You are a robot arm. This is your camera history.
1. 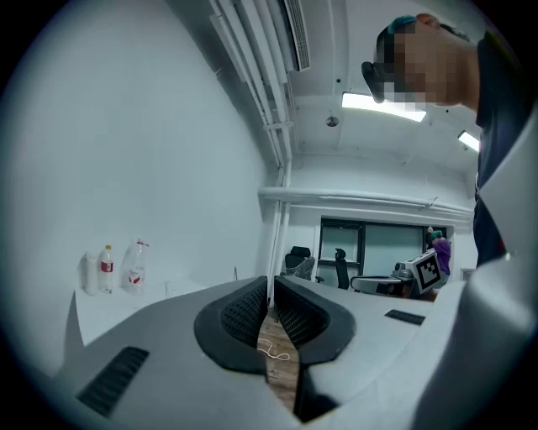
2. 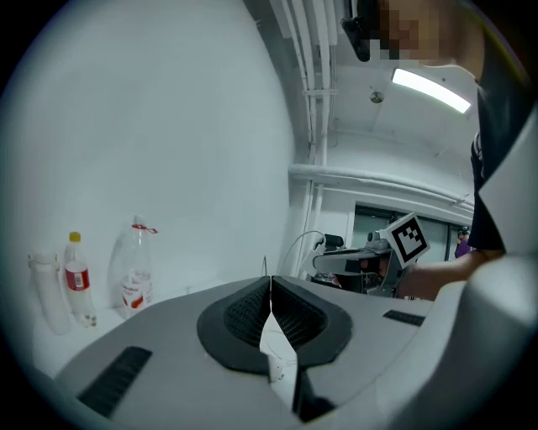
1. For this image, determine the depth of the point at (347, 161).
about 1.88m
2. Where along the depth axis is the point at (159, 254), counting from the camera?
about 0.37m
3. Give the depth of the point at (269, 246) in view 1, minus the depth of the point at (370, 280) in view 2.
2.11m
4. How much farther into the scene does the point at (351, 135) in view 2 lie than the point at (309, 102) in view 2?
about 0.61m
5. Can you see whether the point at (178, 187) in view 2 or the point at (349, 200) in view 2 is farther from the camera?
the point at (349, 200) in view 2
